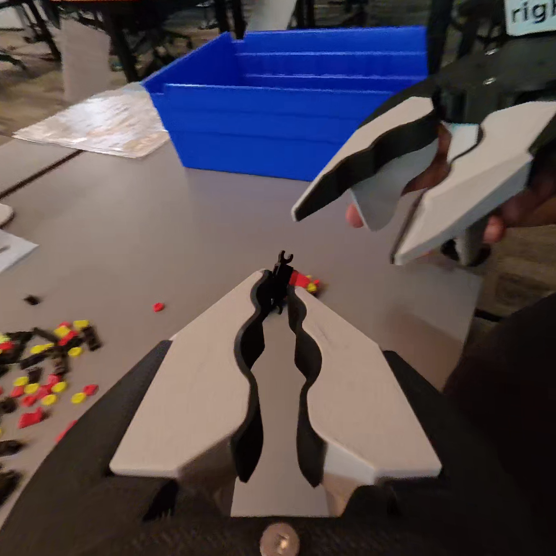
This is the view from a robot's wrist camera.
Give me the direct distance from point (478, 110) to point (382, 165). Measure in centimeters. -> approx 5 centimeters
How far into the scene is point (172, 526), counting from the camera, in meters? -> I'd say 0.05 meters.
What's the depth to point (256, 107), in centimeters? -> Looks like 38 centimeters.
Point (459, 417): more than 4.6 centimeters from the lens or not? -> Yes
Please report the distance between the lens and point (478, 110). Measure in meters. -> Estimated at 0.18 meters.
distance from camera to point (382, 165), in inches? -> Depth: 8 inches.
